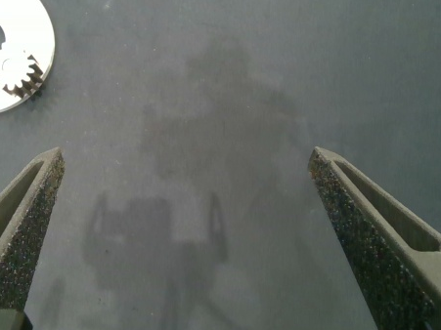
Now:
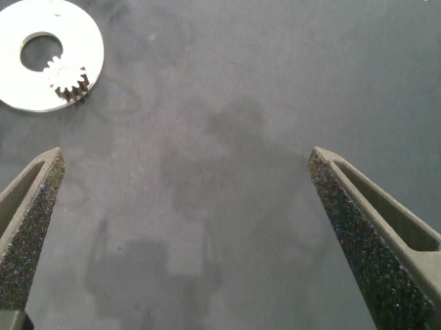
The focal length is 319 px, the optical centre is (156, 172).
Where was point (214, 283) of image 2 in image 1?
[212, 272]
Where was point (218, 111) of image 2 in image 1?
[194, 83]
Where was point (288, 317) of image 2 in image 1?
[293, 295]
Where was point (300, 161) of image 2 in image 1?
[290, 129]
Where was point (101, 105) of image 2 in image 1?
[60, 96]
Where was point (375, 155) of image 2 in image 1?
[371, 109]
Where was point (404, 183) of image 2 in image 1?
[403, 135]
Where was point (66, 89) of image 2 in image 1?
[15, 85]
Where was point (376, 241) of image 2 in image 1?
on the gripper
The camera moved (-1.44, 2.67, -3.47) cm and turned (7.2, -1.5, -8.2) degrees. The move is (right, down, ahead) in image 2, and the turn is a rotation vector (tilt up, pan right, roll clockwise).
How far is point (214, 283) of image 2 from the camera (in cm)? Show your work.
Match in image 1: (212, 272)
Lens distortion: small
Corrected for the turn = (212, 272) rotated by (-7.2, 1.5, 8.2) degrees = (205, 327)
Disparity in y = 327 - 283 = 44 px
Pixels from centre = 327 - 172 = 155 px
Depth = (focal length · move down - pixels from centre · move ahead) / disparity = (319 · 2.67 - 155 · (-3.47)) / 44 = (851.73 - (-537.85)) / 44 = 1389.58 / 44 = 31.6 cm
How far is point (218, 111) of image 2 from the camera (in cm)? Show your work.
Match in image 1: (194, 83)
Lens distortion: small
Corrected for the turn = (194, 83) rotated by (-7.2, 1.5, 8.2) degrees = (211, 131)
Disparity in y = 131 - 111 = 20 px
Pixels from centre = 131 - 172 = -41 px
Depth = (focal length · move down - pixels from centre · move ahead) / disparity = (319 · 2.67 - (-41) · (-3.47)) / 20 = (851.73 - 142.27) / 20 = 709.46 / 20 = 35.5 cm
